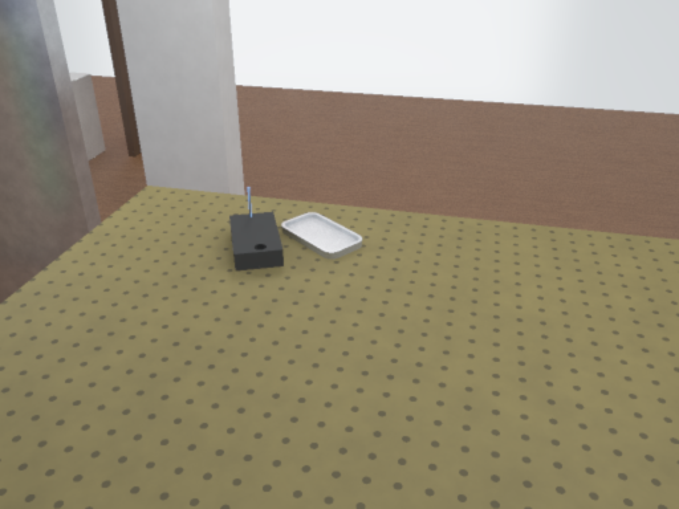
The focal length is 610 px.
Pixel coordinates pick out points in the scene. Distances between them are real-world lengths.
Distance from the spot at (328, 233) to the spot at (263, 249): 0.164 m
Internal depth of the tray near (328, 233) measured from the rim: 0.009 m
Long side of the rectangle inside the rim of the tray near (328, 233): 0.149 m
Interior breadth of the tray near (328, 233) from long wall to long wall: 0.079 m
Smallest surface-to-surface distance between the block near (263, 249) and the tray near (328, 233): 0.013 m
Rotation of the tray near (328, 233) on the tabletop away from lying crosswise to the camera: 49°
